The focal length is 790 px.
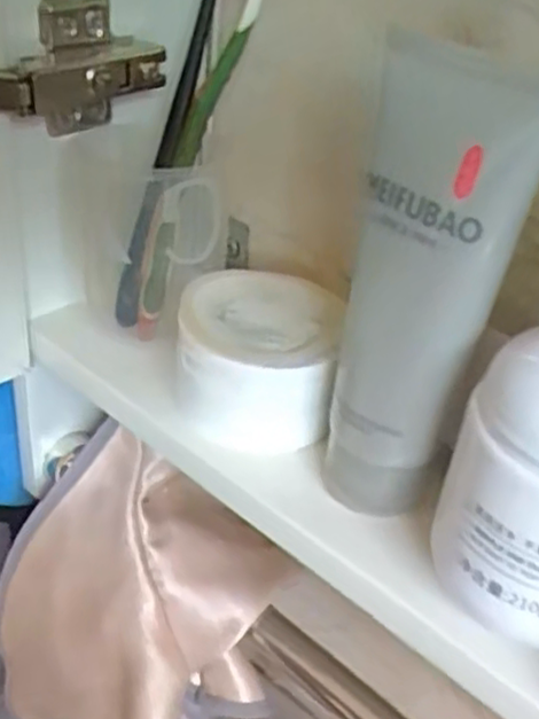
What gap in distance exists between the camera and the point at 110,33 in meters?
0.31

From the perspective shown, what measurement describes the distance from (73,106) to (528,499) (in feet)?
0.72

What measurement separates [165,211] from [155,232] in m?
0.01

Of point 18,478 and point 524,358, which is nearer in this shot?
point 524,358

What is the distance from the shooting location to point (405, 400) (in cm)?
24.2

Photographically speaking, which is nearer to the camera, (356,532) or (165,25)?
(356,532)

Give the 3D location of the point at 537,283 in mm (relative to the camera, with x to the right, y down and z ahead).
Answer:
(81, -23, 238)

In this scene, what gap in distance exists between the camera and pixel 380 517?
0.28 m

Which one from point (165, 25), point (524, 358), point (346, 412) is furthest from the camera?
point (165, 25)

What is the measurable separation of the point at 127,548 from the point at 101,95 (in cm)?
18.7

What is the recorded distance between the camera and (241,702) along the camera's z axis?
0.35 m

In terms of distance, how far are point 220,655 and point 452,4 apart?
10.77 inches

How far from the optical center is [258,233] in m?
0.38

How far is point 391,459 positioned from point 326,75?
6.75 inches

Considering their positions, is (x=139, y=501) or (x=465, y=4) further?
(x=139, y=501)

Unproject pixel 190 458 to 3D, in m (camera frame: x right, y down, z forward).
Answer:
(-0.029, 0.037, 0.299)

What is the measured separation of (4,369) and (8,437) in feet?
0.21

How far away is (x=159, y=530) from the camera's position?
35.3cm

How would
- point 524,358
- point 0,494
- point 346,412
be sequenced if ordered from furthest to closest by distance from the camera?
point 0,494, point 346,412, point 524,358

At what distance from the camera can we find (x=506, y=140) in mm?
203

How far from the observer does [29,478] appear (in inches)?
16.49

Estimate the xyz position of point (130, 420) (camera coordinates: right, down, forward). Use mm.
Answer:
(-55, 24, 318)

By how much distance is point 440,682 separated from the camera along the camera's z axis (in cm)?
40.8
